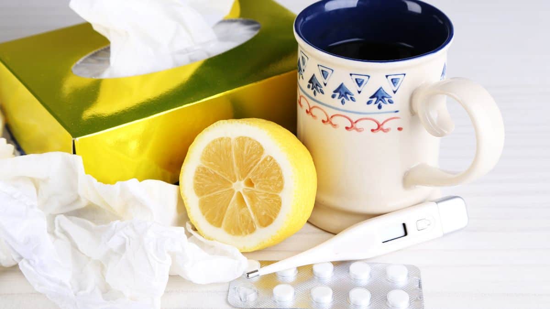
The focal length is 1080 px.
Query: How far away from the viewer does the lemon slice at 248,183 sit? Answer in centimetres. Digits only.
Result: 57.9
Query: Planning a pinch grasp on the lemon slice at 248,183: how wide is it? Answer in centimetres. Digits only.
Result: 6.8
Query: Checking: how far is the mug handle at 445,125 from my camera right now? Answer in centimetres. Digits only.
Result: 56.1
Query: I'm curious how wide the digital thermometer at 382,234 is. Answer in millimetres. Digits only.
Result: 20
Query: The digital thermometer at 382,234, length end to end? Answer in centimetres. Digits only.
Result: 12.2
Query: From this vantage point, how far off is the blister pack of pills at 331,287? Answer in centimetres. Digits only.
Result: 56.1
